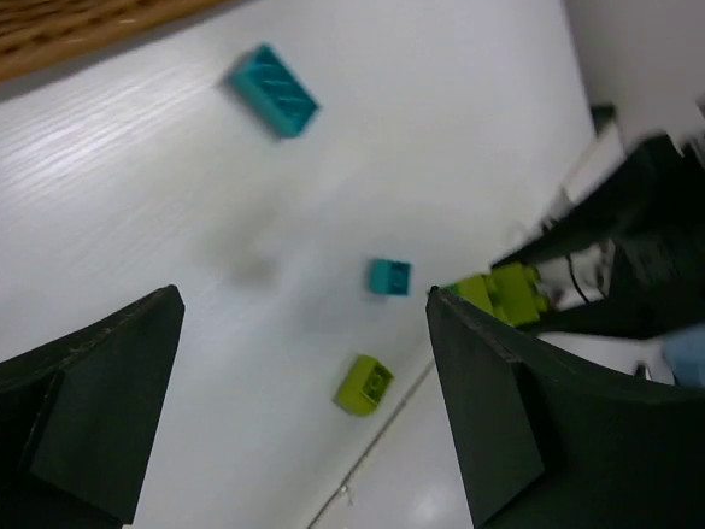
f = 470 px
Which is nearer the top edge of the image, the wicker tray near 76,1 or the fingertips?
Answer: The wicker tray near 76,1.
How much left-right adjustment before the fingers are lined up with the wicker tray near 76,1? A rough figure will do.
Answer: 5 in to the left.
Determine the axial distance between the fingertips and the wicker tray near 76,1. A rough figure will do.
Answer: 8 in.
